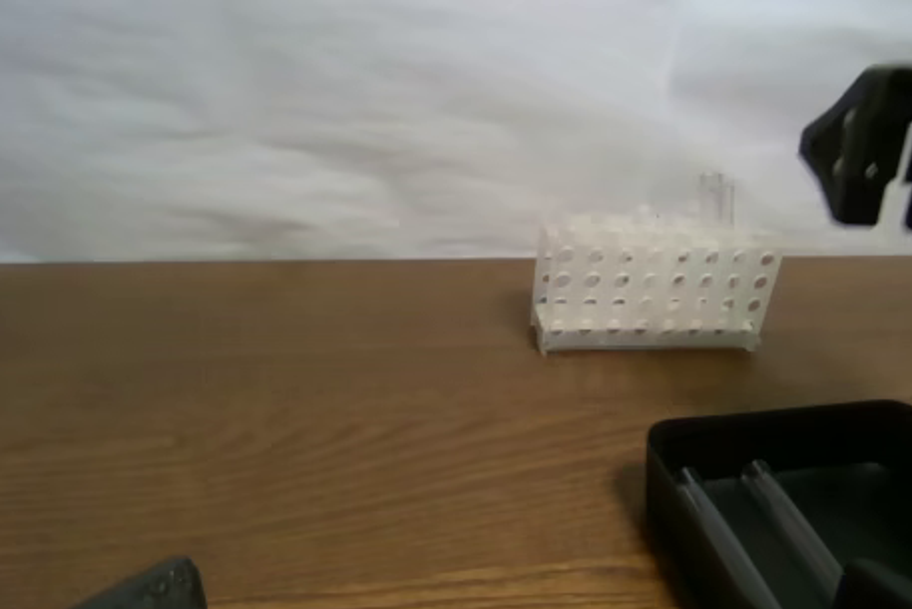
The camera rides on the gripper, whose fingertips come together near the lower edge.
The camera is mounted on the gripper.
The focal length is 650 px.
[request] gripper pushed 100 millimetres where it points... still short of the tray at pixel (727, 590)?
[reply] Yes
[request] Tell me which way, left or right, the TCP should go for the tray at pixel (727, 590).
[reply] I'd say right.
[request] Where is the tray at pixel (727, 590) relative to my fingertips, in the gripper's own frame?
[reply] It's 82 millimetres right, 135 millimetres down and 136 millimetres forward in the gripper's frame.
